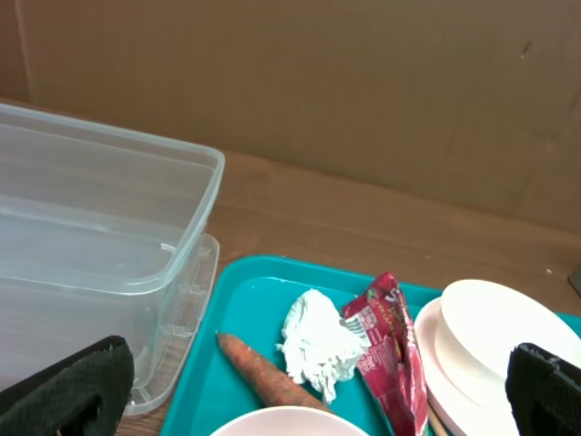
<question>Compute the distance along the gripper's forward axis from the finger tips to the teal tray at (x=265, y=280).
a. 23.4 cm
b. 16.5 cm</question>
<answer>a</answer>
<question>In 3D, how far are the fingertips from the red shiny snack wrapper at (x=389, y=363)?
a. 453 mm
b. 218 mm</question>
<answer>b</answer>
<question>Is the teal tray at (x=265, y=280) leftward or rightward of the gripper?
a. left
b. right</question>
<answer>a</answer>
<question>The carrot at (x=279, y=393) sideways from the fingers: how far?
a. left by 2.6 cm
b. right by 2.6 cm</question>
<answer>a</answer>
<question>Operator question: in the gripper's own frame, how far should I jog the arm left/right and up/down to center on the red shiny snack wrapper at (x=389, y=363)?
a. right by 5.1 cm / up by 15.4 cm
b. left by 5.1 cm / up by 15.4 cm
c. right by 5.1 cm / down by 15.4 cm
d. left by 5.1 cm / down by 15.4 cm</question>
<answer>c</answer>
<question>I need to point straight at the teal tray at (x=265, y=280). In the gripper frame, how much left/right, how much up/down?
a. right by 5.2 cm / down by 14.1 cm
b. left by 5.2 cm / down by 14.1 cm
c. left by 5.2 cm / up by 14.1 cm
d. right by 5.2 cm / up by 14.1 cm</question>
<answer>b</answer>
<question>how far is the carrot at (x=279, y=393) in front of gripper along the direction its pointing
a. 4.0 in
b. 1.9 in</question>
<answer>a</answer>
